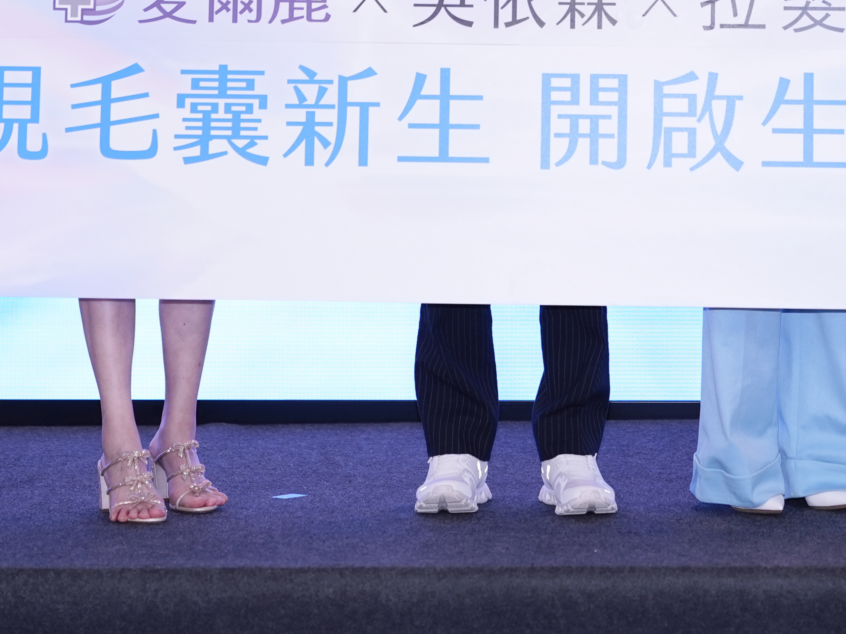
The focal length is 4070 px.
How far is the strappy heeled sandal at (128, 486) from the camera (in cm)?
665.0
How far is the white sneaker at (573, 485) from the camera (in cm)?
685.4
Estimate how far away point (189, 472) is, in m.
6.657
